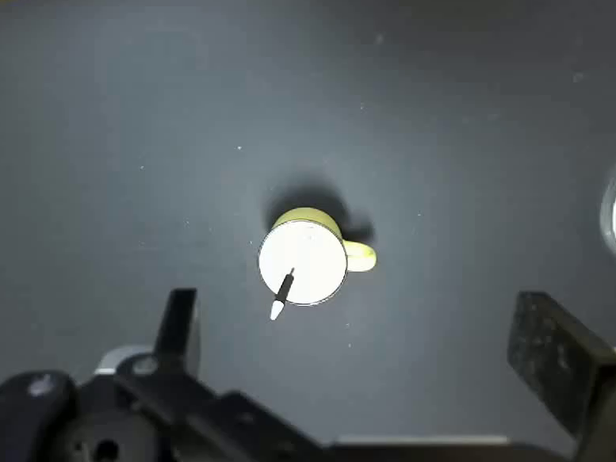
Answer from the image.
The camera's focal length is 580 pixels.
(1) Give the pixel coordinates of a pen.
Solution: (x=284, y=295)
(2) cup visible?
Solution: Yes
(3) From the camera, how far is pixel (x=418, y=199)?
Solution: Roughly 68.5 cm from the viewpoint.
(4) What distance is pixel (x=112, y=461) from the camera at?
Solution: 11.1 cm.
